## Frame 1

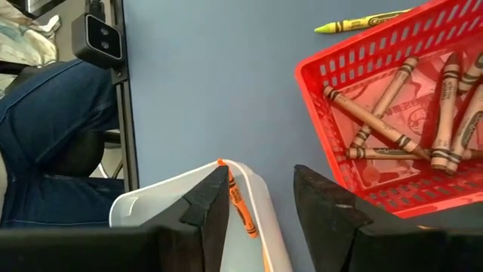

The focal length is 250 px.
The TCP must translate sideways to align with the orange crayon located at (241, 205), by 1 cm left.
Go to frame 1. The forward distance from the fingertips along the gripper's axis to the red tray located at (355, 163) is 8 cm.
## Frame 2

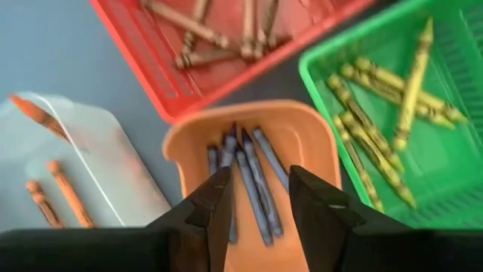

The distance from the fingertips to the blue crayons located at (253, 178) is 9 cm.
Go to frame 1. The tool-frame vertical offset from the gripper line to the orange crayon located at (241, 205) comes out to 6 cm down.
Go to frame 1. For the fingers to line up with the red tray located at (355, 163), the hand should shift 8 cm right.
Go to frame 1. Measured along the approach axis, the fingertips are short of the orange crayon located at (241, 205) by 6 cm.
